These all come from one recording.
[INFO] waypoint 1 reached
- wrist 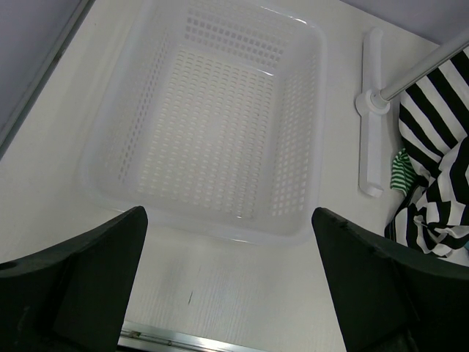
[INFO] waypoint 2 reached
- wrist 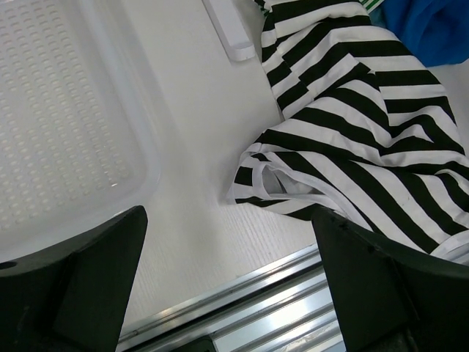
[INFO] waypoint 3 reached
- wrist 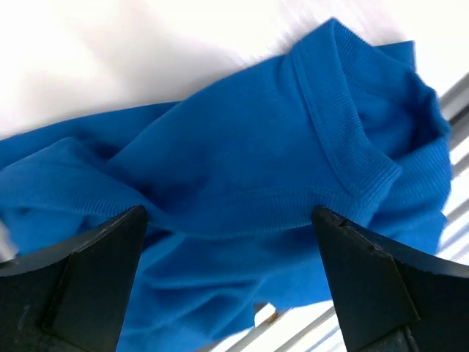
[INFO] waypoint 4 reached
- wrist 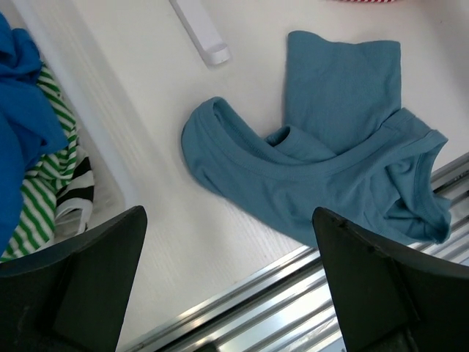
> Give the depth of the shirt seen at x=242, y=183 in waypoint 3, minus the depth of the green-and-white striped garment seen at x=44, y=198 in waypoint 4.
-113 mm
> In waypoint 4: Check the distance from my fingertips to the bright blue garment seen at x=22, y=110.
210 mm
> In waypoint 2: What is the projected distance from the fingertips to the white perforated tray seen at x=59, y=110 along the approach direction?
205 mm
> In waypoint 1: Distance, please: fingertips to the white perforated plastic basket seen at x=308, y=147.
252 mm
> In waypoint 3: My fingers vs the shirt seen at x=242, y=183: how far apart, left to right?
right 5 mm
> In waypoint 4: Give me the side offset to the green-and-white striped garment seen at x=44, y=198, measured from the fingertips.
left 179 mm
